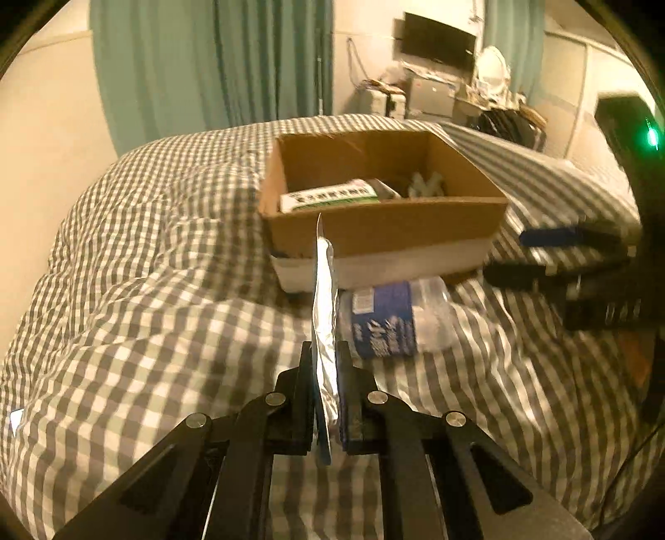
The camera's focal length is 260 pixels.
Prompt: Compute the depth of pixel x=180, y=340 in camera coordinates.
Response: 16.2 centimetres from the camera.

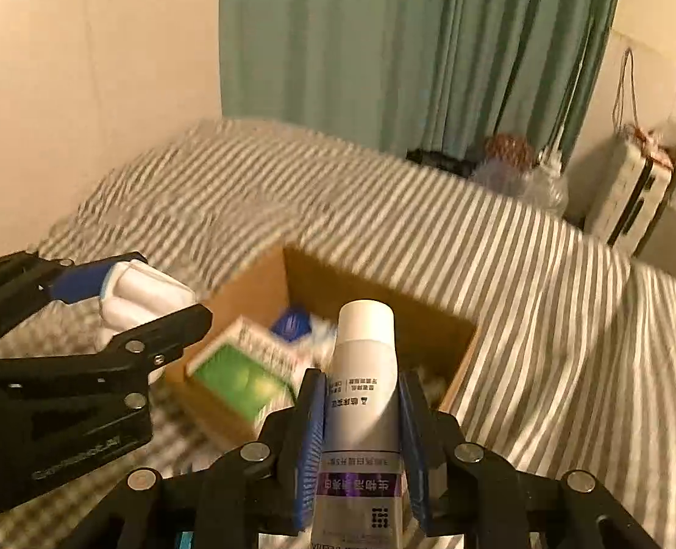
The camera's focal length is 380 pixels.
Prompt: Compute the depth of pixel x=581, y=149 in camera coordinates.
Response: 168.7 centimetres from the camera.

